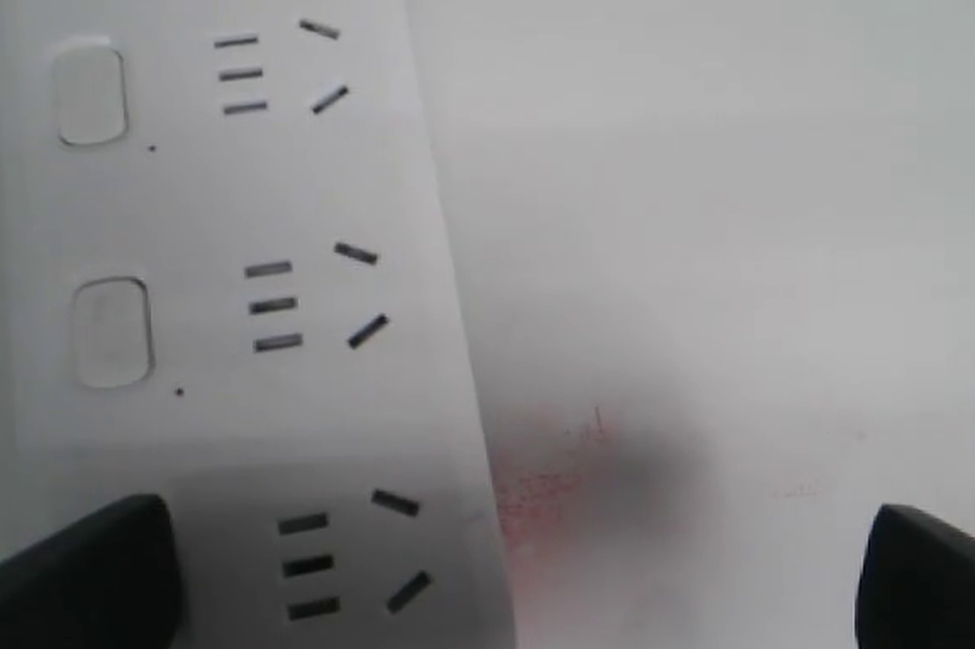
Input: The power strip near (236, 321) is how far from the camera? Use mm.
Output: Roughly 130 millimetres
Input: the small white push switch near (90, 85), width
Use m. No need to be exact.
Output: Roughly 0.01 metres
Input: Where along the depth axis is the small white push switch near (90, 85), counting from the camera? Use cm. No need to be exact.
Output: Roughly 14 centimetres
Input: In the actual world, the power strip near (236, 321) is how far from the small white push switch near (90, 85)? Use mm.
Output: Roughly 46 millimetres
